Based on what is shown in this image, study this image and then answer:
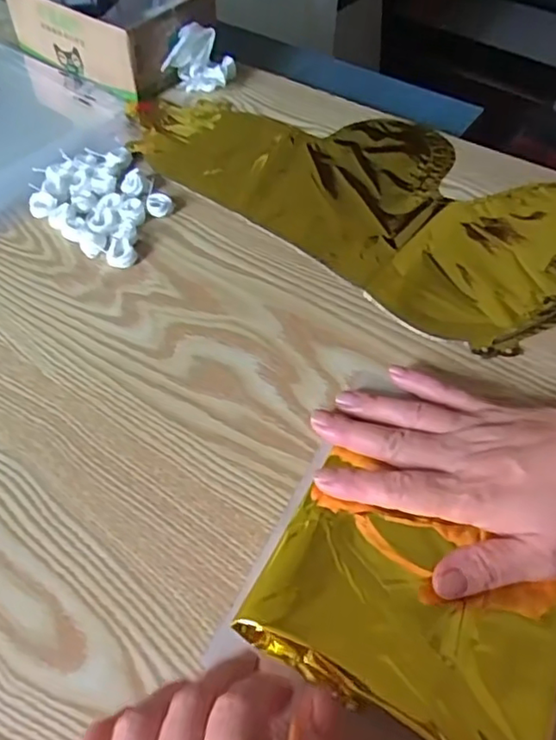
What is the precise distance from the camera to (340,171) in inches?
20.11

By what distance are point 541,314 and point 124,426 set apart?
0.949ft

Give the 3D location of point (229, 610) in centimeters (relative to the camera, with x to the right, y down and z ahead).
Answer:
(-2.4, 11.7, 30.1)

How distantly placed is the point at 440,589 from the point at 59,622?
18.4cm

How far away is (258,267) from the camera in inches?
17.71

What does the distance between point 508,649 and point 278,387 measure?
0.184 m

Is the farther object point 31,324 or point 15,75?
point 15,75

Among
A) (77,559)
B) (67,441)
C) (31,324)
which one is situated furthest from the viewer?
(31,324)

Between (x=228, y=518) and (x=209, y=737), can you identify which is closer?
(x=209, y=737)

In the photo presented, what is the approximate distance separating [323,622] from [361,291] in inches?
9.03

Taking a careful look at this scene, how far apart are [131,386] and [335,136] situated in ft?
1.038

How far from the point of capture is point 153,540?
321 millimetres

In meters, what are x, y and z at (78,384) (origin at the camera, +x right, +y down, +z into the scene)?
(-0.126, 0.009, 0.380)

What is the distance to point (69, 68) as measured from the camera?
0.607m

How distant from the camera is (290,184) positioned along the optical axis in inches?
19.39

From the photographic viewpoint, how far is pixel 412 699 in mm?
269

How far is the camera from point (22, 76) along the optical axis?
2.017 ft

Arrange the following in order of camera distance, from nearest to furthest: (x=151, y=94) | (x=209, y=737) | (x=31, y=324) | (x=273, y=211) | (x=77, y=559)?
(x=209, y=737)
(x=77, y=559)
(x=31, y=324)
(x=273, y=211)
(x=151, y=94)

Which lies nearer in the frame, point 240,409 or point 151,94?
point 240,409

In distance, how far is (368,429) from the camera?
346mm

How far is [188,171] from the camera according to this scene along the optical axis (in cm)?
51.5

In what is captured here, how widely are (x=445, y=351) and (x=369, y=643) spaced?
0.195m

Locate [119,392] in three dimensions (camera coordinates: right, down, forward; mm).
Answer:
(-100, 14, 378)
